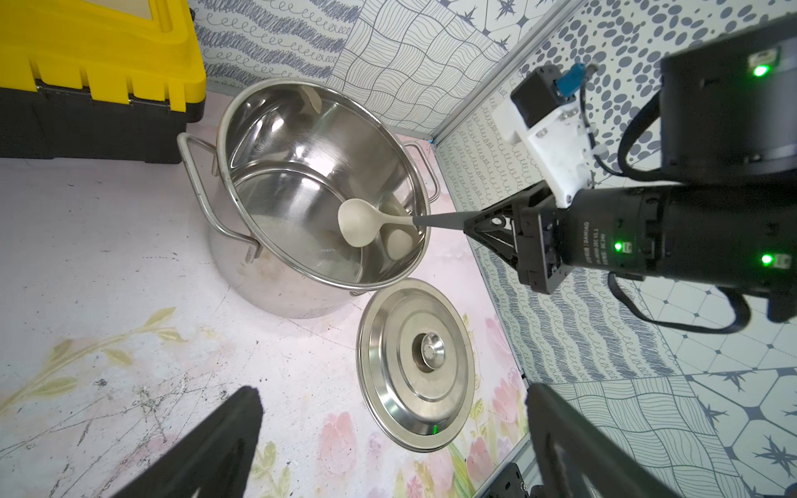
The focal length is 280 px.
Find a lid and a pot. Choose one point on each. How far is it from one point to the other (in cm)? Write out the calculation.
Lid: pixel (416, 370), depth ≈ 46.6 cm
Pot: pixel (303, 152), depth ≈ 46.2 cm
Offset in the image plane ≈ 38.8 cm
Depth offset = 46.6 - 46.2 = 0.4 cm
Total distance = sqrt(offset in the image plane^2 + depth offset^2) = sqrt(38.8^2 + 0.4^2) = 38.8 cm
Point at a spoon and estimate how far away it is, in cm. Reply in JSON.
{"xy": [361, 220], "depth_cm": 45.8}
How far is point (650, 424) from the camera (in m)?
0.536
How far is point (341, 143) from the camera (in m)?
0.449
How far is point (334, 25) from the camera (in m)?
0.475
